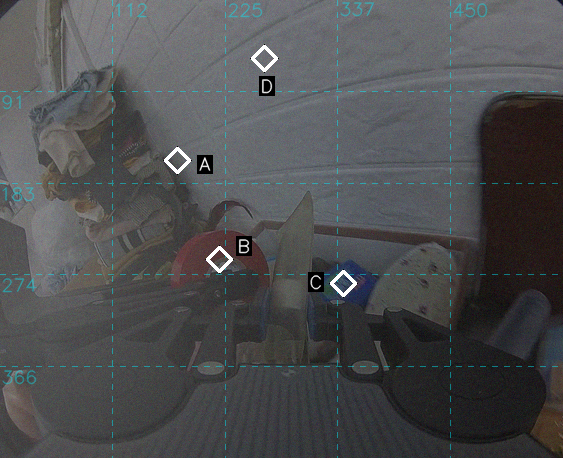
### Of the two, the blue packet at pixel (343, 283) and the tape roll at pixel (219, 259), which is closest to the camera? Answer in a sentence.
Depth-wise, of the blue packet at pixel (343, 283) and the tape roll at pixel (219, 259), the nearer is the tape roll.

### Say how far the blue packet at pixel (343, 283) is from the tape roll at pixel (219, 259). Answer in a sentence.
As the crow flies, the blue packet at pixel (343, 283) to the tape roll at pixel (219, 259) is 4.7 inches.

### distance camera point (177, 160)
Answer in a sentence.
The z-distance from the camera to point (177, 160) is 17.7 inches.

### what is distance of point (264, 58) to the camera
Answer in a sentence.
Judging by eye, point (264, 58) is 8.3 inches from the camera.

